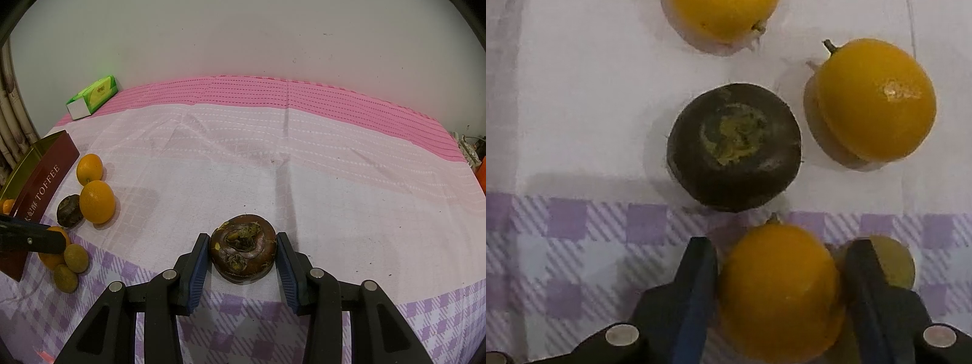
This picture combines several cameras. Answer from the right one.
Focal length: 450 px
Question: How far into the scene is the dark round fruit at x=733, y=146, counting from the camera (cm)? Return JSON.
Answer: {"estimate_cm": 12.3}

Question: To pick up the dark round fruit at x=733, y=146, how wide is it across (cm)? Return JSON.
Answer: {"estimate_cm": 3.8}

Question: What's the spatial distance between the dark round fruit at x=733, y=146 and the orange at x=779, y=298 (cm)? Return JSON.
Answer: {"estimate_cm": 4.3}

Question: From this vantage point, how far off is the orange at x=779, y=298 (cm)? Return JSON.
Answer: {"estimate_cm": 10.7}

